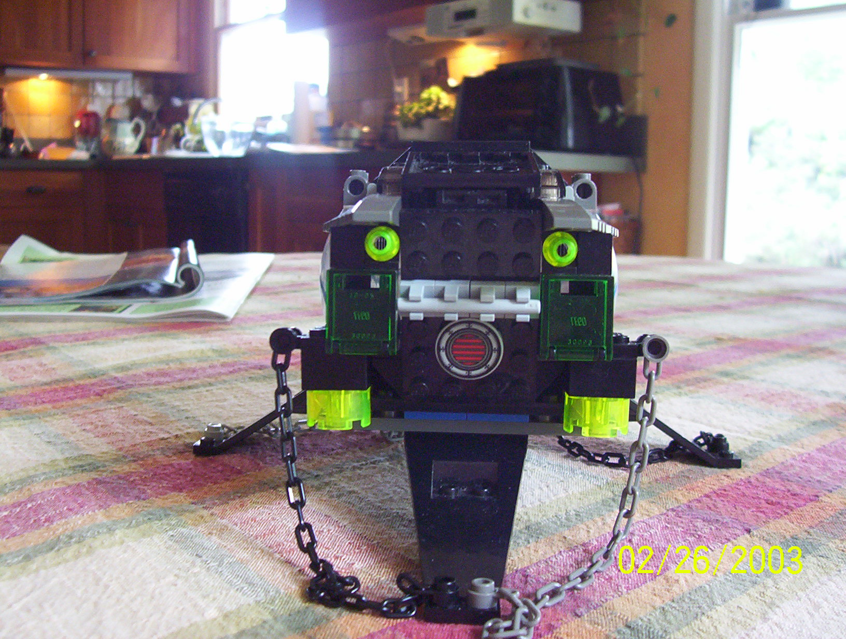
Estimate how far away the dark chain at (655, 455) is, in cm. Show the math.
Edge pixels: (568, 453), (729, 446)
Actual span ≈ 5.3 cm
Apparent span = √((729 − 568)² + (453 − 446)²) = 161 px
Focal length ≈ 1050 px
Distance from the camera = focal length × actual span / apparent span = 1050 × 5.3 / 161 = 34.6 cm
